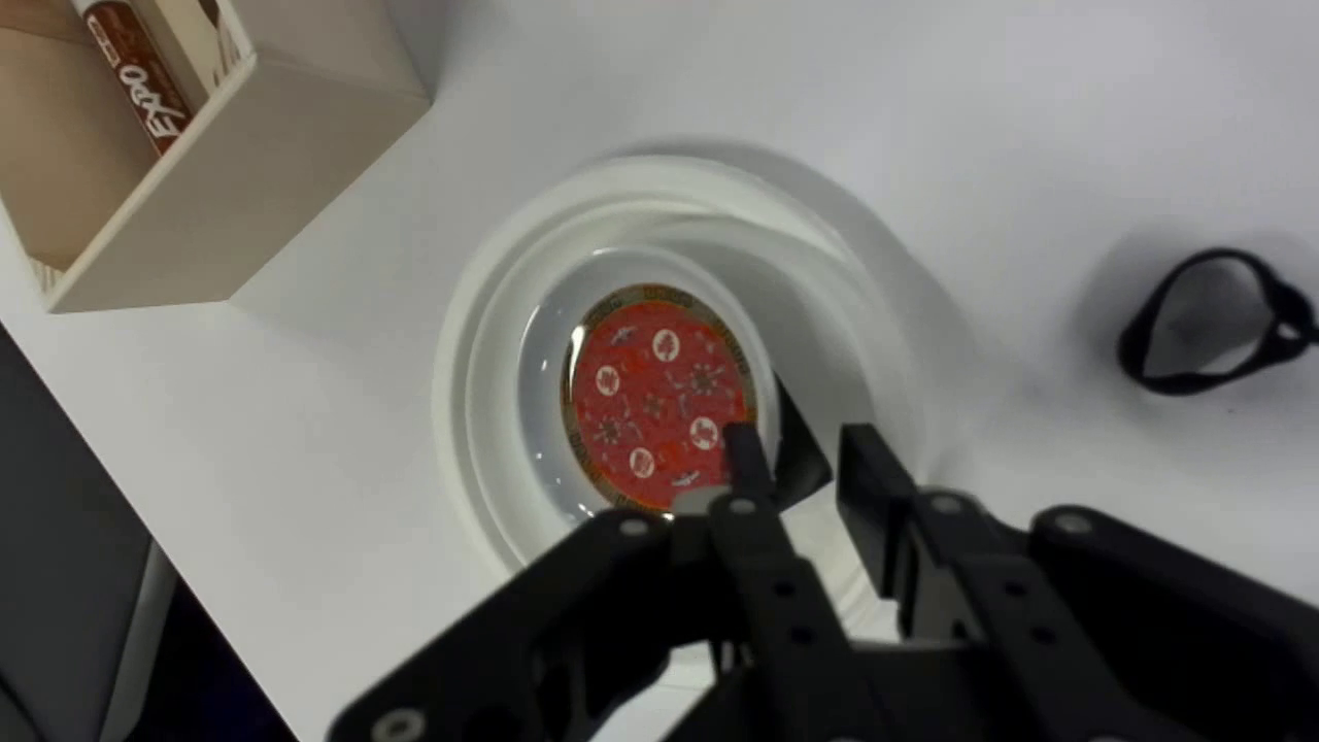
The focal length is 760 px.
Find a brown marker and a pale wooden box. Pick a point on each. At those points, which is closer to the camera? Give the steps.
Brown marker: pixel (153, 106), depth ≈ 26.9 cm
Pale wooden box: pixel (148, 230), depth ≈ 23.0 cm
Compare the depths: 23.0 < 26.9
Closer to the camera: pale wooden box
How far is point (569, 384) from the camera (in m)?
0.219
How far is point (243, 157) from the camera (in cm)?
21.9
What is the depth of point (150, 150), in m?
0.293
